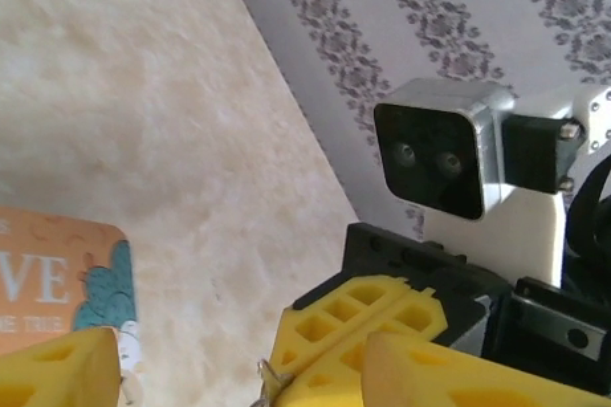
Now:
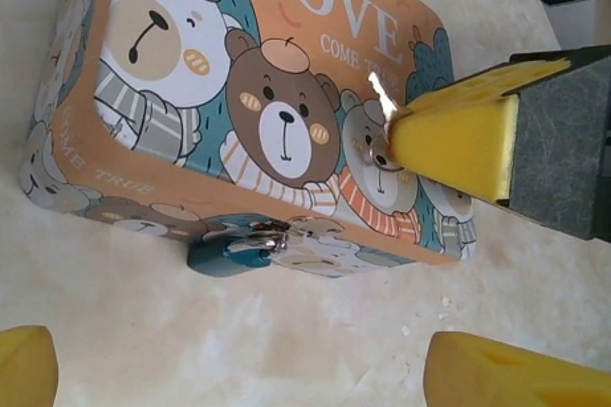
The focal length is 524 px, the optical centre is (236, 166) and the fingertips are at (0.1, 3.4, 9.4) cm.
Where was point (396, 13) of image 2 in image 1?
[66, 252]
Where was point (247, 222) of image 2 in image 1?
out of view
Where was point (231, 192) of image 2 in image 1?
out of view
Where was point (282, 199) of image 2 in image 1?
out of view
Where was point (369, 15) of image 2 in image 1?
[31, 269]
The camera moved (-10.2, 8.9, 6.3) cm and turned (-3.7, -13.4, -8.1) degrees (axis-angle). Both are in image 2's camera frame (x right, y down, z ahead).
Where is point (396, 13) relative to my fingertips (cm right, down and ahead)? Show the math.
Same point in image 1: (66, 252)
Lens distortion: small
Without the rotation = (66, 252) rotated by (3.7, 13.4, 8.1) degrees = (187, 199)
Parallax in x = 187 - 396 = -209 px
Pixels from centre = 187 - 236 = -49 px
Depth = (focal length * move right - pixels from centre * move ahead) / parallax = (524 * (-10.2) - (-49) * 6.3) / (-209) = (-5344.8 - (-308.7)) / (-209) = -5036.1 / (-209) = 24.1 cm
Right of the camera = (x - centre x) * depth / focal length = (396 - 236) * 24.1 / 524 = 7.4 cm
Down from the camera = (y - centre y) * depth / focal length = (13 - 166) * 24.1 / 524 = -7.0 cm
From the fingertips = (right, down, depth) - fingertips = (7.4, -7.0, 24.1) - (0.1, 3.4, 9.4) = (7.3, -10.4, 14.7) cm
Between the fingers? no
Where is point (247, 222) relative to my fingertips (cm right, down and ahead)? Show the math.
Same point in image 1: out of view, so can't triangulate
Estimated depth ~ 17.9 cm
Right of the camera = (x - centre x) * depth / focal length = (247 - 236) * 17.9 / 524 = 0.4 cm
Down from the camera = (y - centre y) * depth / focal length = (222 - 166) * 17.9 / 524 = 1.9 cm
From the fingertips = (right, down, depth) - fingertips = (0.4, 1.9, 17.9) - (0.1, 3.4, 9.4) = (0.3, -1.5, 8.5) cm
Between the fingers? no
